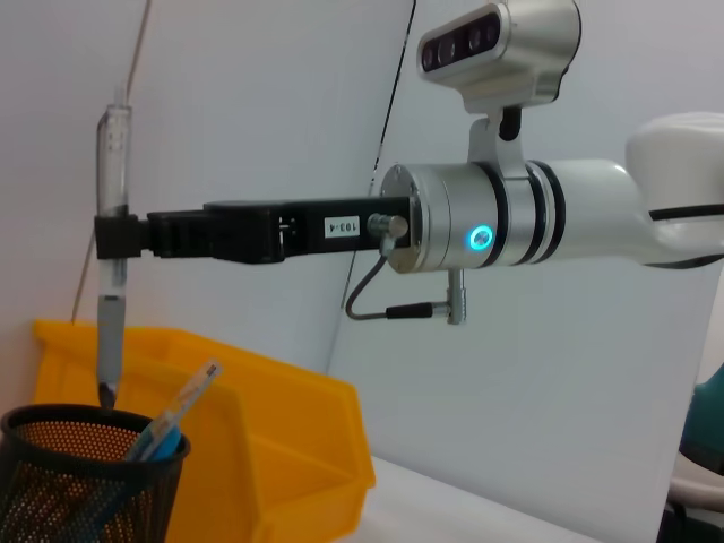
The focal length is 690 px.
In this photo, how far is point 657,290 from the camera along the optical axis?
0.704m

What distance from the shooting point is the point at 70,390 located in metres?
0.459

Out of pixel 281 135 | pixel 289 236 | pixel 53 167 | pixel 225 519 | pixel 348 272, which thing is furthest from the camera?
pixel 348 272

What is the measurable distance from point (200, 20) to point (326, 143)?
8.79 inches

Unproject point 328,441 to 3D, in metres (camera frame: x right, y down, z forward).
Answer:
(-0.018, 0.121, 0.499)

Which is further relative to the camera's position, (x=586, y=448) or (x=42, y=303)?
(x=586, y=448)

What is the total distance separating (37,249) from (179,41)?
190 millimetres

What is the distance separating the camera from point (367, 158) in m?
0.824

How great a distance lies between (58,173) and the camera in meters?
0.467

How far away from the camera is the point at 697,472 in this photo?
1281 millimetres

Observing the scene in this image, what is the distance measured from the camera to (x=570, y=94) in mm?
753

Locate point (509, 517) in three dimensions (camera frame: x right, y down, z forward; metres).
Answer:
(0.155, 0.243, 0.694)

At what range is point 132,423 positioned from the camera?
1.160ft

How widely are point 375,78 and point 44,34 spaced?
1.400 ft

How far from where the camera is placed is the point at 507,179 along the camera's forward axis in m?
0.337

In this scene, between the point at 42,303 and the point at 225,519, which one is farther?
the point at 42,303

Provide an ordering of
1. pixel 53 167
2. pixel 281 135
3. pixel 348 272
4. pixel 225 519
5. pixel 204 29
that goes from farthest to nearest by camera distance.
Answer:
pixel 348 272 → pixel 281 135 → pixel 204 29 → pixel 53 167 → pixel 225 519

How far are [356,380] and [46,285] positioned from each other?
43.5 cm

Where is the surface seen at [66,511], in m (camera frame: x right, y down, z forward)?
(-0.115, 0.095, 0.278)

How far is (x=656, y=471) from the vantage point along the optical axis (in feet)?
2.262

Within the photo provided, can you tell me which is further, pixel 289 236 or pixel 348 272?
pixel 348 272

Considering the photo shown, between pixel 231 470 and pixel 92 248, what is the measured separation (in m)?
0.214

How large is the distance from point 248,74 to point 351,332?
356mm
